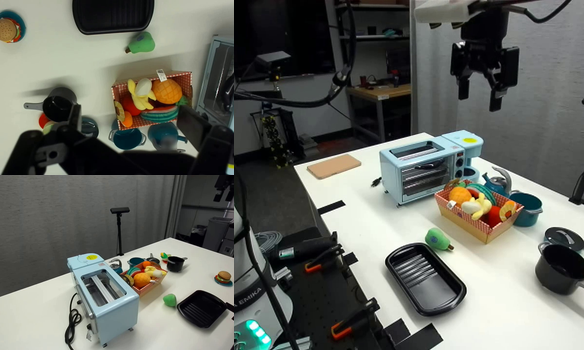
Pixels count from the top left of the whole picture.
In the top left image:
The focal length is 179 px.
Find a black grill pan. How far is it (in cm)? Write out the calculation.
Location: (111, 16)
Edges: (73, 17), (151, 17)
Span in pixels = 151 - 73 = 78 px
Actual span ≈ 25.4 cm
Distance from the camera = focal length × actual span / span in pixels = 179 × 25.4 / 78 = 58.3 cm
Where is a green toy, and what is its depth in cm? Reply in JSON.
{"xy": [143, 43], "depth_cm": 58.2}
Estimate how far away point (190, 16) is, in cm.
61.0
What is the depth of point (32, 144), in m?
0.10
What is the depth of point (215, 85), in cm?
63.0
